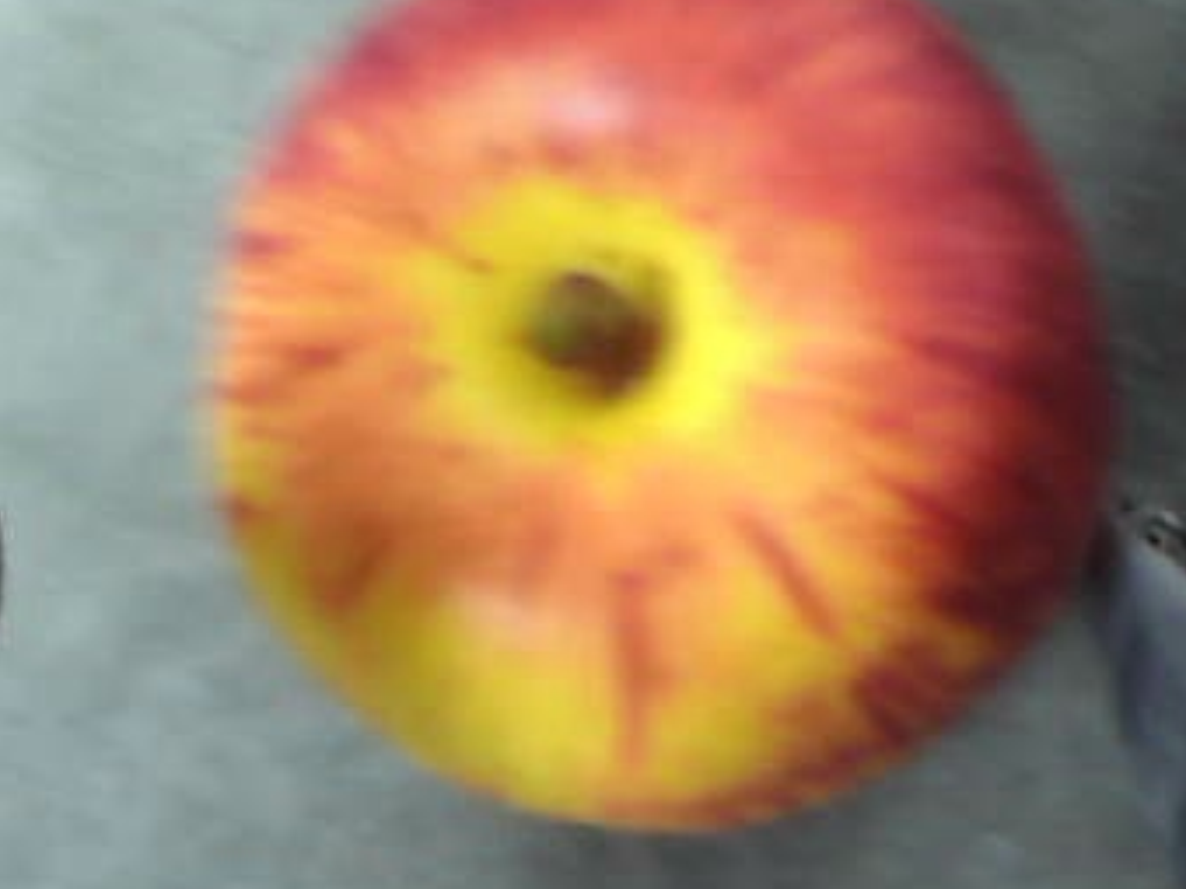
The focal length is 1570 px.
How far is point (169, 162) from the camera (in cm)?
20.6
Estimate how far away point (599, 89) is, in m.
0.106
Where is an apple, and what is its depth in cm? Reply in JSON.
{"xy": [662, 379], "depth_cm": 10.2}
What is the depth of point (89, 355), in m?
0.201
